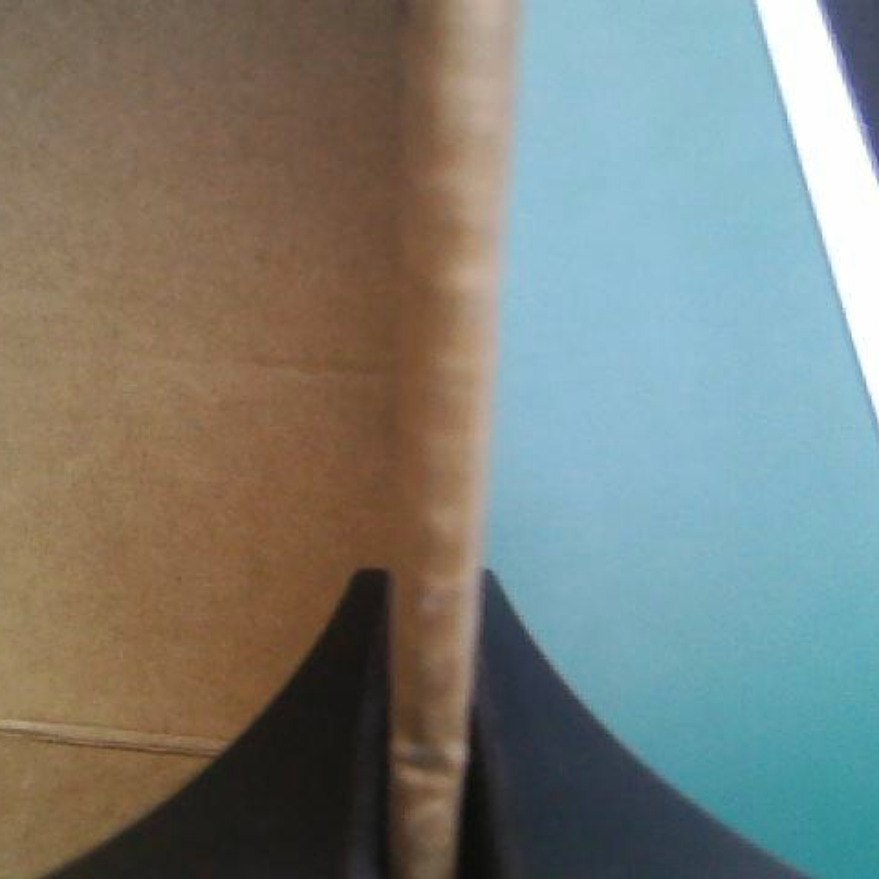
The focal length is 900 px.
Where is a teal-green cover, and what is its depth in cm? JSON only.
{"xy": [702, 550], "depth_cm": 32.7}
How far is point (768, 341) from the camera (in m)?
0.337
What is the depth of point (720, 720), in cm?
32.0
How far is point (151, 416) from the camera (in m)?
0.167
